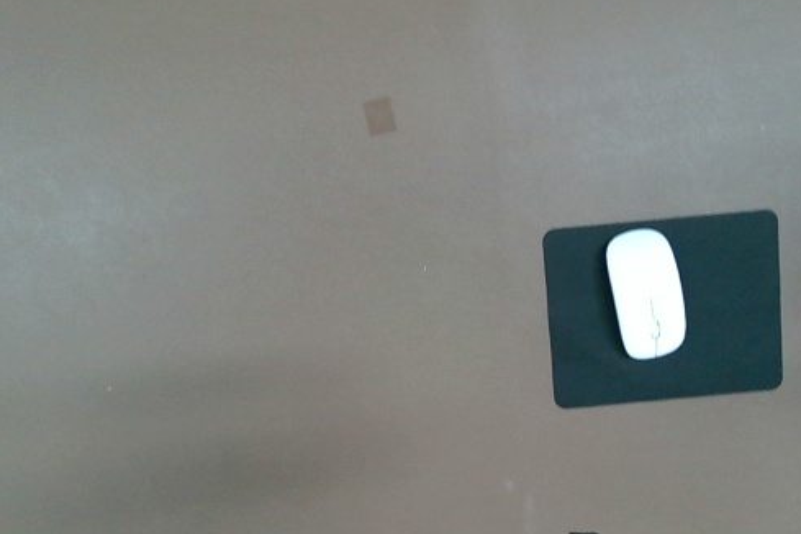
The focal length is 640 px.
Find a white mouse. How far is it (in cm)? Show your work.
Pixel: (641, 262)
Opposite edges: (635, 230), (660, 356)
Apparent span = √((660 - 635)² + (356 - 230)²) = 128 px
True span ≈ 11.2 cm
Depth = focal length · true span / apparent span = 640 · 11.2 / 128 = 56.0 cm
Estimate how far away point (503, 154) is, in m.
0.55
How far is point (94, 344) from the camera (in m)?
0.57
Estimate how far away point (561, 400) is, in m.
0.57
